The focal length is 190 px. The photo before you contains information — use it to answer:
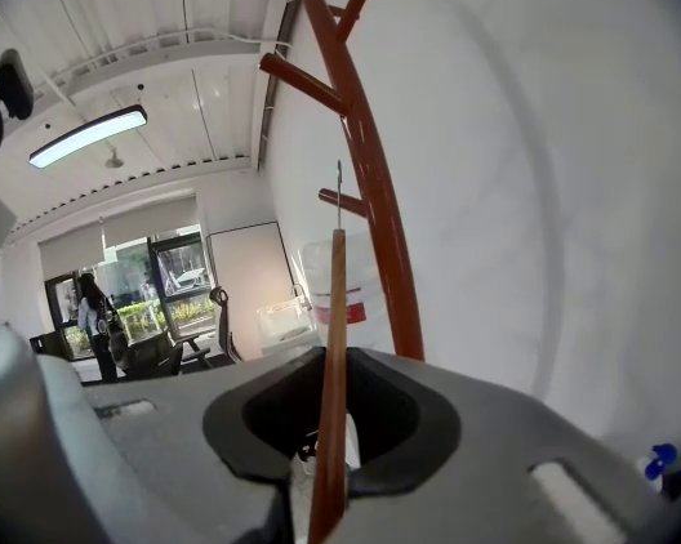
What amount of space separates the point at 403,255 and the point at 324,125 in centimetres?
87.8

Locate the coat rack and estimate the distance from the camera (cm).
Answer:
[374, 215], 17.4 cm

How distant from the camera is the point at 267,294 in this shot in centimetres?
242.6

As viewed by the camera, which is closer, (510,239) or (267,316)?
(510,239)

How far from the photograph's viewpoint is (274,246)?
99.11 inches

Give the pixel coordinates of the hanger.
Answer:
[337,291]

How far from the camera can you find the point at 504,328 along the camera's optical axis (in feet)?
1.09

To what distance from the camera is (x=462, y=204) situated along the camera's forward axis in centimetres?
34.8

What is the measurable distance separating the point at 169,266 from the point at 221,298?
1915 millimetres

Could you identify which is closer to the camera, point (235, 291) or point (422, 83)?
point (422, 83)

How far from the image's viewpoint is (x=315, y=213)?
3.732 ft

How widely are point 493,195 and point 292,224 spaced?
5.706 ft

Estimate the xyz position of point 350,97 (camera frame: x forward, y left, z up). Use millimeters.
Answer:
(145, -11, 170)

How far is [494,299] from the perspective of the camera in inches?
13.49

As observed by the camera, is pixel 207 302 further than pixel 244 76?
Yes

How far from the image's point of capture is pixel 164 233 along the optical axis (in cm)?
248.7

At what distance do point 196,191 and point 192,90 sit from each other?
5.776 feet

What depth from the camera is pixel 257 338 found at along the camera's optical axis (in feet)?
7.61

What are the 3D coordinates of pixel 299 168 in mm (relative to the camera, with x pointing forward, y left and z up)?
(1194, 279, 706)
